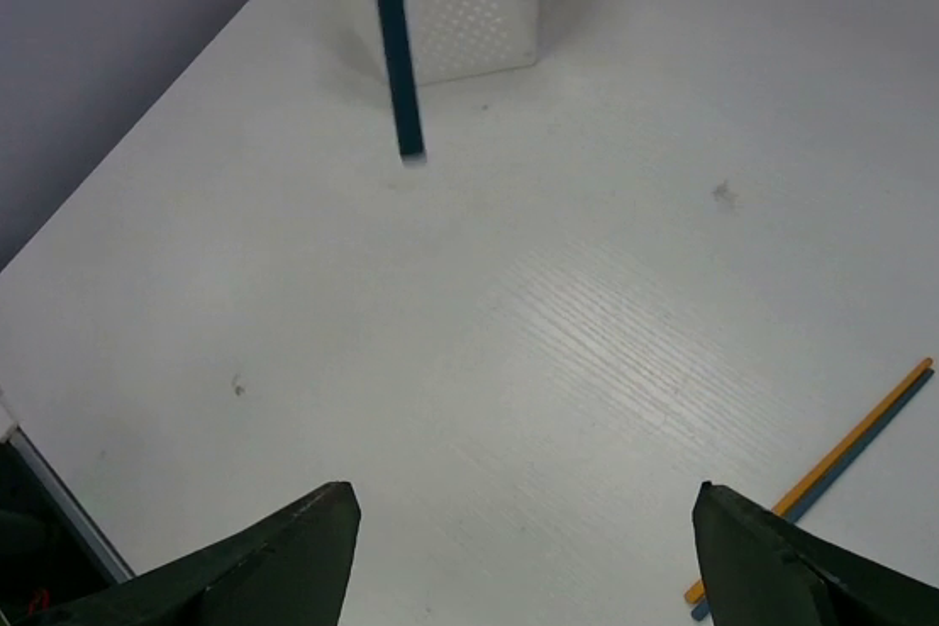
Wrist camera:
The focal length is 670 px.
| the white bin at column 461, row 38 distance from viewpoint | 47.0 cm |
| the white bin left-right offset from the jaws | Left by 4.5 cm |
